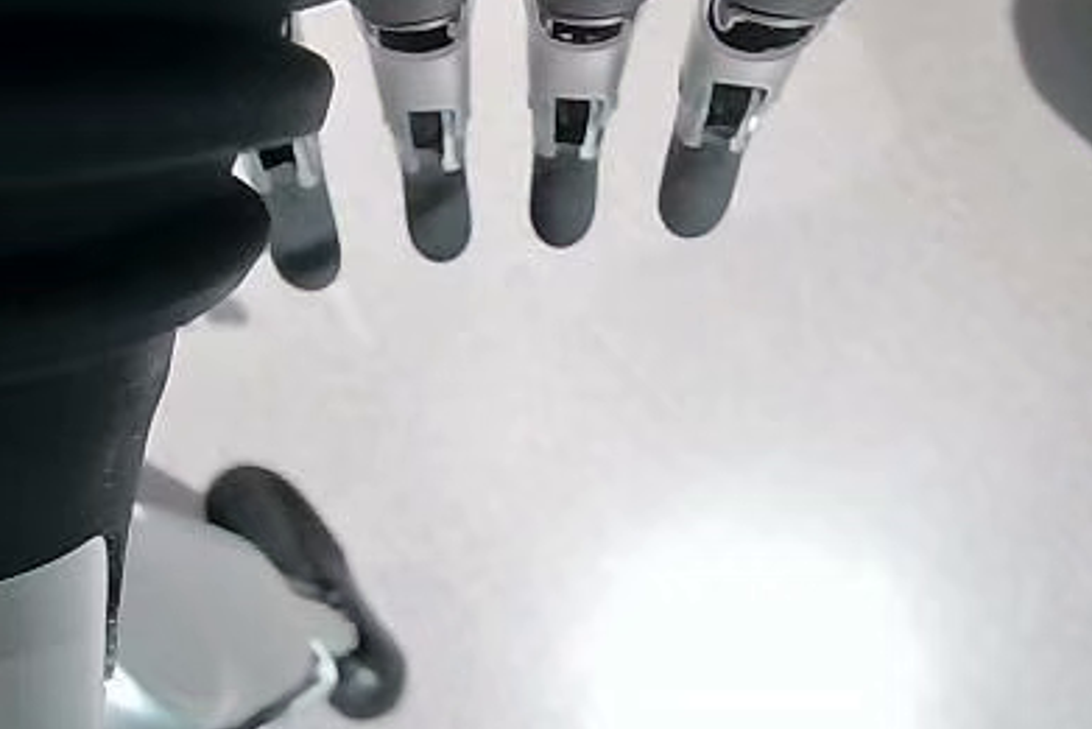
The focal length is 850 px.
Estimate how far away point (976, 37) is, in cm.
69.4
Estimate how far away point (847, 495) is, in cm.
63.4
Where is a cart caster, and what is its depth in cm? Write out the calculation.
Pixel: (255, 504)
Opposite edges: (232, 471), (391, 707)
Size in pixels = sqrt((391 - 232)^2 + (707 - 471)^2) = 285 px
Real size ≈ 20.2 cm
Depth = focal length * real size / size in pixels = 850 * 20.2 / 285 = 60.2 cm
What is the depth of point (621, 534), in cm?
62.7
